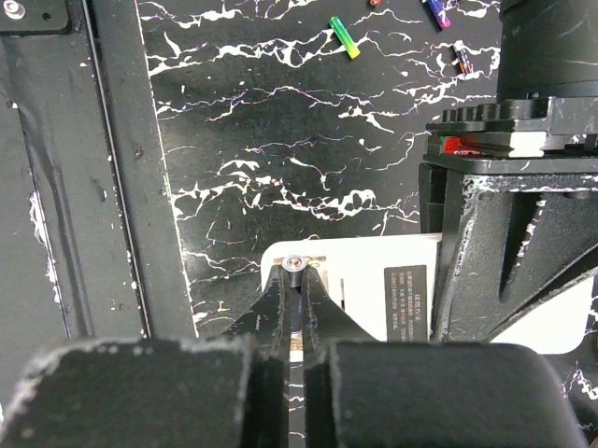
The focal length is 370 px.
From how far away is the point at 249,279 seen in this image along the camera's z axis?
357 mm

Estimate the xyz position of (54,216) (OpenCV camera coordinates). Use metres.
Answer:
(-0.210, -0.010, 0.306)

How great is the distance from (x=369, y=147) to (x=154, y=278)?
25.0 centimetres

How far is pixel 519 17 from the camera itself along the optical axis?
12.4 cm

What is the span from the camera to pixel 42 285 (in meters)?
0.30

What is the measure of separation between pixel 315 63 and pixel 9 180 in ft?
0.95

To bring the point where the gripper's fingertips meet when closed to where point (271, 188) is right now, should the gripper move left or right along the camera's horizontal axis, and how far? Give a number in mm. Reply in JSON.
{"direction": "left", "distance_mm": 29}

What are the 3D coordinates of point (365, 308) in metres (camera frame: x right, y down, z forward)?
(0.026, 0.034, 0.152)

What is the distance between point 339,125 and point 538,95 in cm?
26.4

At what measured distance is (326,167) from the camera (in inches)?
14.67

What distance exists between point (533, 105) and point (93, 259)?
33.4cm

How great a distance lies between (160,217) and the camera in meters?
0.33

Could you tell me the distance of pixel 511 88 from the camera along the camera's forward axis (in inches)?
5.17

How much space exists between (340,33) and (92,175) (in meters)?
0.27

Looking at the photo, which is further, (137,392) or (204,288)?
(204,288)

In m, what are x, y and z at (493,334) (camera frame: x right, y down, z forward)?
(0.075, 0.042, 0.143)

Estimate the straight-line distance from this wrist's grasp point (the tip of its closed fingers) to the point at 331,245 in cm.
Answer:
1.8

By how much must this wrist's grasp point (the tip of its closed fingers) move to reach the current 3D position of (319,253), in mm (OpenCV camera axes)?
(8, -9, 1)

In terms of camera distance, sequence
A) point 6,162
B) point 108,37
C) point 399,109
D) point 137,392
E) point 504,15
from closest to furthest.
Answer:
point 137,392
point 504,15
point 6,162
point 108,37
point 399,109

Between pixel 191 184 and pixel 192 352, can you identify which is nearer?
pixel 192 352

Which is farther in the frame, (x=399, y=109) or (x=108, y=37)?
(x=399, y=109)

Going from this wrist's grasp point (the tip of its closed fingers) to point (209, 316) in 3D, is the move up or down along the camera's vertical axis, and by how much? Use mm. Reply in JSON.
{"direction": "down", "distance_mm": 65}

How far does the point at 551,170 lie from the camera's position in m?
0.11

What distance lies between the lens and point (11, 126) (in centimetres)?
29.2

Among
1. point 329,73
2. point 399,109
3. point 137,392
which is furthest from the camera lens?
point 399,109

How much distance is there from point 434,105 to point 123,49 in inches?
12.46

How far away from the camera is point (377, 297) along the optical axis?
0.495ft
